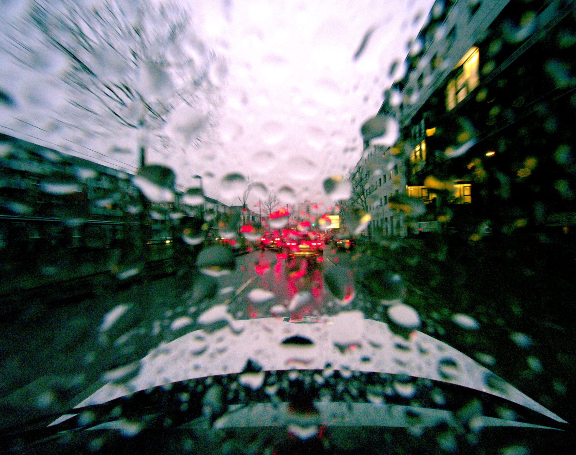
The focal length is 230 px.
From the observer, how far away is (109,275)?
7.31 meters

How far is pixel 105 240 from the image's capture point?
21.4 m

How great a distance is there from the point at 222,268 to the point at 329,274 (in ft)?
15.6

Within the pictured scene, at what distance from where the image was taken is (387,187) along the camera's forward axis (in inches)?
1395

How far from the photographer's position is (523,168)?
2336 centimetres

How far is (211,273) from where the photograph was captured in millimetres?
9137

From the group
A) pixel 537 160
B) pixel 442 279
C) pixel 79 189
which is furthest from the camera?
pixel 79 189

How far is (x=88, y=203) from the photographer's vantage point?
4560 cm

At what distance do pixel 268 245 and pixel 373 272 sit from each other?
13000 millimetres

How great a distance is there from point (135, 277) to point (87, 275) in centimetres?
122

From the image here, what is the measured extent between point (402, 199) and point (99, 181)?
5504 cm

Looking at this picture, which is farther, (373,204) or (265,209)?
(373,204)

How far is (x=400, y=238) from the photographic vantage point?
26.8m

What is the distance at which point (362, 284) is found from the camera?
6.64 m

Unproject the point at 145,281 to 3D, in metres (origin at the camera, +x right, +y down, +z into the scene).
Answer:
(-4.60, 1.72, 7.76)

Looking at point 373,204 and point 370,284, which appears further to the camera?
point 373,204

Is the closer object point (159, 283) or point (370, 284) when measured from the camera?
point (370, 284)

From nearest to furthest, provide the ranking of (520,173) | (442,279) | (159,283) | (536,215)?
(442,279), (159,283), (520,173), (536,215)

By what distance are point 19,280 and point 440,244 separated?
12676mm

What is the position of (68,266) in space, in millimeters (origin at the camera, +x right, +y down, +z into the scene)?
(-5574, 980, 6192)

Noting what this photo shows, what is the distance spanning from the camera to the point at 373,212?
147 ft

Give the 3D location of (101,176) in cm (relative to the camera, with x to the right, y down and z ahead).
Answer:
(-3643, -980, 4732)

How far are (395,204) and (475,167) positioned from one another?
409 inches
